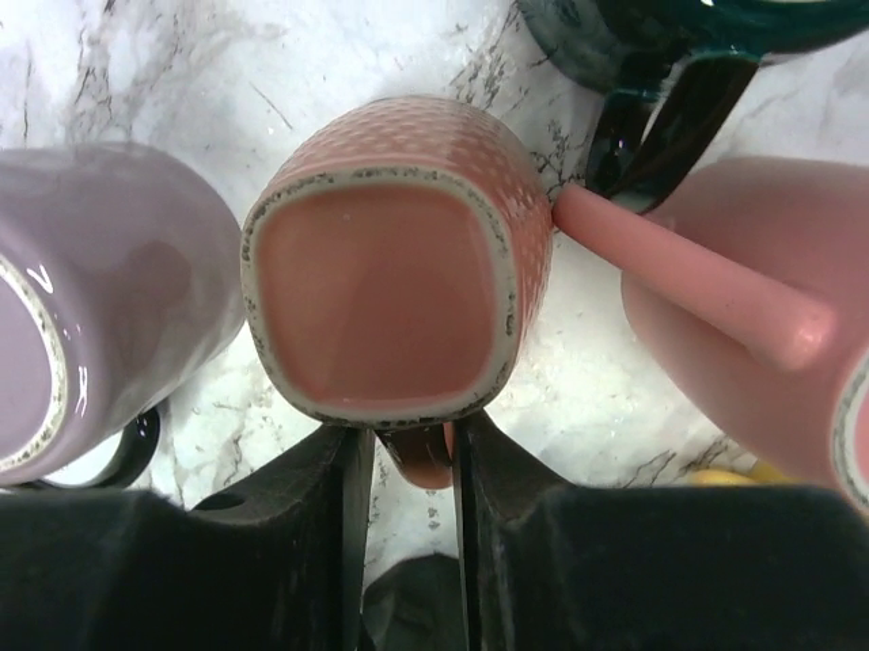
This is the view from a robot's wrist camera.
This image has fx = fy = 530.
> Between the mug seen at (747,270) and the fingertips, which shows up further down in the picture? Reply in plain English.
In the picture, the fingertips appear further down.
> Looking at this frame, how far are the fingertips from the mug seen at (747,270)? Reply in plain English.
My estimate: 8.6cm.
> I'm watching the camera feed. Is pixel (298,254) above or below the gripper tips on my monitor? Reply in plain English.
In the picture, pixel (298,254) is above the gripper tips.
